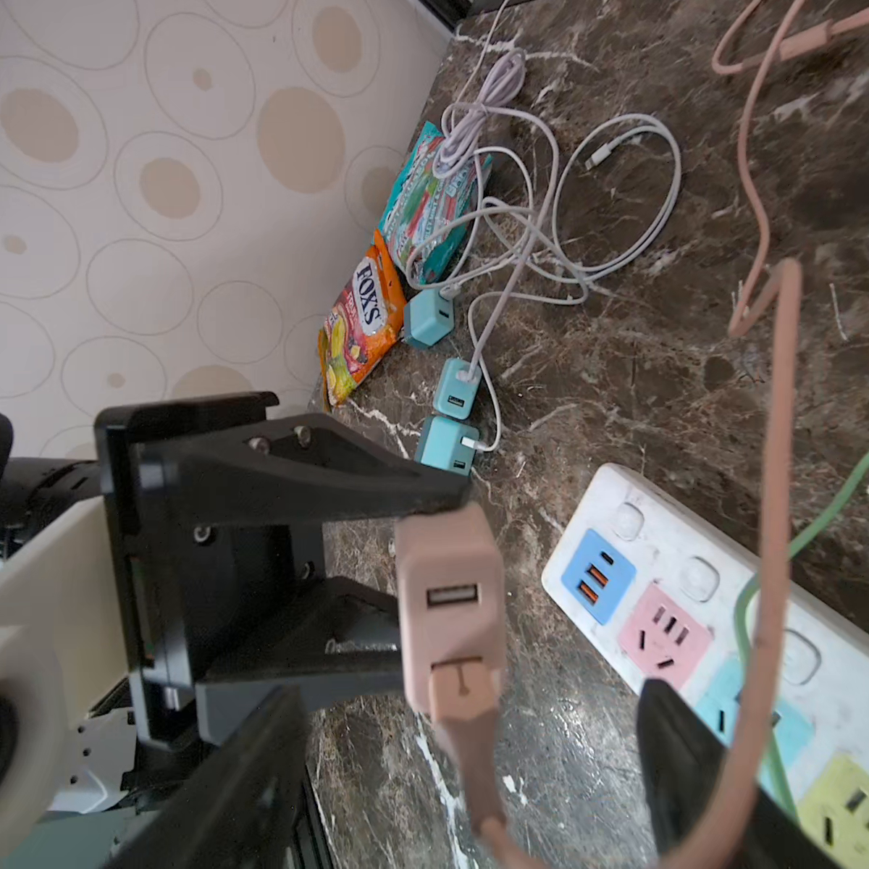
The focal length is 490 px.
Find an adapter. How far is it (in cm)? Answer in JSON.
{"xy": [450, 594], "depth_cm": 11.7}
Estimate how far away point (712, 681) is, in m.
0.201
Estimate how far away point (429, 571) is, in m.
0.114
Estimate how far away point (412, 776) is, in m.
0.367
